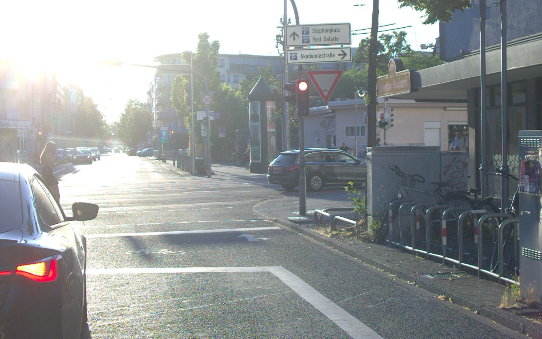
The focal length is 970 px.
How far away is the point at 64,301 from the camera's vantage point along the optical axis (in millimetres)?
4992

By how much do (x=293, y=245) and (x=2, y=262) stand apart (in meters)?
11.3

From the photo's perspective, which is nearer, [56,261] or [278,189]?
[56,261]

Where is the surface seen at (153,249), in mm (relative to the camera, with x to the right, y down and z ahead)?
(-1787, 1284, 14996)

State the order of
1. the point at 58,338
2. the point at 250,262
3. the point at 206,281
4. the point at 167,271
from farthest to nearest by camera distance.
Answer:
the point at 250,262, the point at 167,271, the point at 206,281, the point at 58,338

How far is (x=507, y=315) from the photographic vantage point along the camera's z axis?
29.0 ft

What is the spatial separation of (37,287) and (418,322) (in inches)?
187

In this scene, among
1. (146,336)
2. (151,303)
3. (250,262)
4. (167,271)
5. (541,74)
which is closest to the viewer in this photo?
(146,336)

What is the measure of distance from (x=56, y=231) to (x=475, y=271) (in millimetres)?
6733

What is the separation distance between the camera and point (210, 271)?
40.7ft

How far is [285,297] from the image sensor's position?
10188mm

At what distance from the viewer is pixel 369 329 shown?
842 cm

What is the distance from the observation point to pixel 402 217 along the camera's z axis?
48.3ft

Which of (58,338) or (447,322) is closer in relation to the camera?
(58,338)

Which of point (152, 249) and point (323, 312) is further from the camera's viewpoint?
point (152, 249)

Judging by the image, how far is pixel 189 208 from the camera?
25.4m

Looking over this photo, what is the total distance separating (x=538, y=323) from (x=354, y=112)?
164 feet

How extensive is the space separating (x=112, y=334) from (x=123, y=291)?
104 inches

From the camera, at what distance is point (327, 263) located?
13368 millimetres

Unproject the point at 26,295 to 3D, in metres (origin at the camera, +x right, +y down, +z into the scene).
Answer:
(-1.17, 0.62, 4.68)

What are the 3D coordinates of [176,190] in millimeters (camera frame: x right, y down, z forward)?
(-3265, 852, 33837)

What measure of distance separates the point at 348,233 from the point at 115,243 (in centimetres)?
419

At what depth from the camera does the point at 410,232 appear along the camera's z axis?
13.9m
